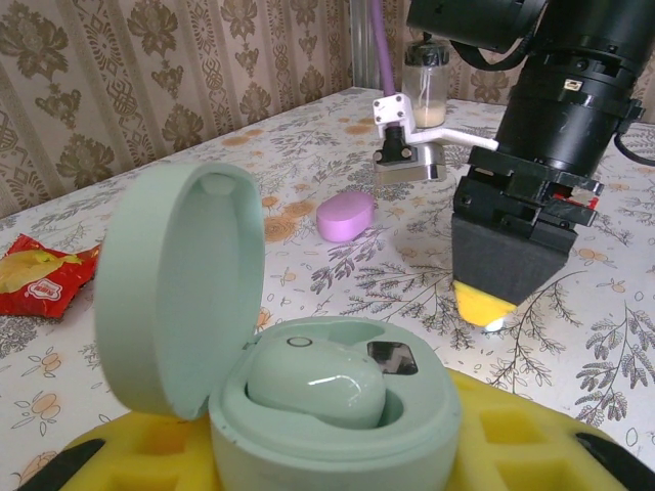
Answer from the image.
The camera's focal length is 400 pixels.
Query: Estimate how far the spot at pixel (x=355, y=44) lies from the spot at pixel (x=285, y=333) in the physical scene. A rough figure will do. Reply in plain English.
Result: Roughly 83 centimeters.
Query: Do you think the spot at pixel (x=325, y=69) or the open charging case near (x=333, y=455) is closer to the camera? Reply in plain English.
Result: The open charging case near (x=333, y=455), by the look of it.
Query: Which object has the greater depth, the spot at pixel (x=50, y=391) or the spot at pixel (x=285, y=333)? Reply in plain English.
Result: The spot at pixel (x=50, y=391), by depth.
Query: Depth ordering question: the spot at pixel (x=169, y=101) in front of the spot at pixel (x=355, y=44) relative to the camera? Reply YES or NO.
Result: YES
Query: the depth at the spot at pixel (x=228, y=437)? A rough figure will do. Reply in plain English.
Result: That's 5 centimeters.
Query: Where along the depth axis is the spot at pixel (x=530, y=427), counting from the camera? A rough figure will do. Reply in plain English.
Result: 6 centimeters or so.
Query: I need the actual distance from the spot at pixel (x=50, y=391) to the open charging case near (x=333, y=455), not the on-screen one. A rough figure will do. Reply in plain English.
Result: approx 27 centimeters
